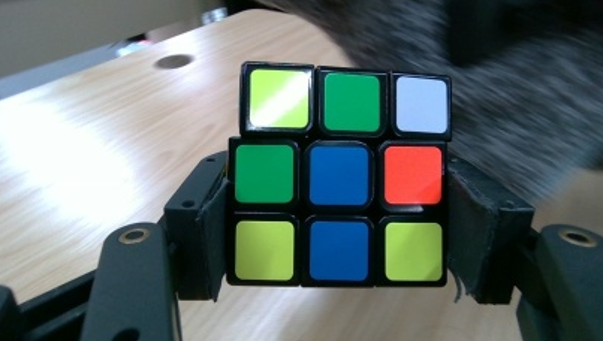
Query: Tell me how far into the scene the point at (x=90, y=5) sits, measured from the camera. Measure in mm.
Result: approximately 1317 mm
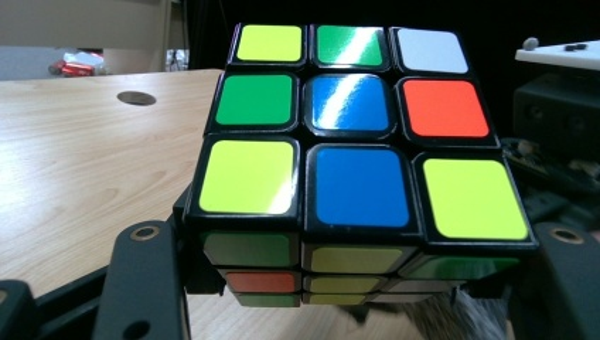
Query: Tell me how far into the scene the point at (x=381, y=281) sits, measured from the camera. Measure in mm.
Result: approximately 85 mm
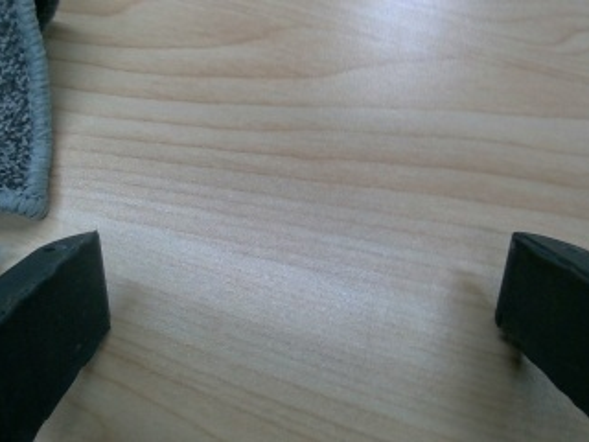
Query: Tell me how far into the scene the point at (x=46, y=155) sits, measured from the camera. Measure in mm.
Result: approximately 106 mm
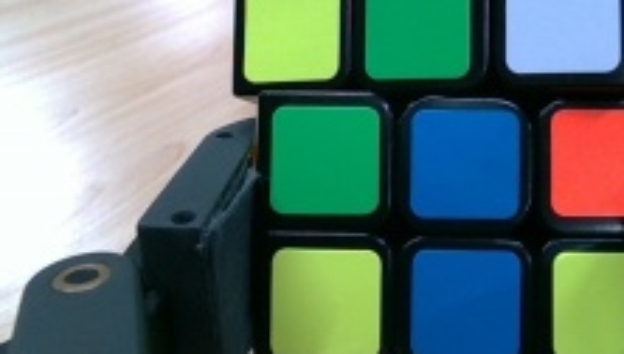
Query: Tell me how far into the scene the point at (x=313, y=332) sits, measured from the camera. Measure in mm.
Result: approximately 90 mm
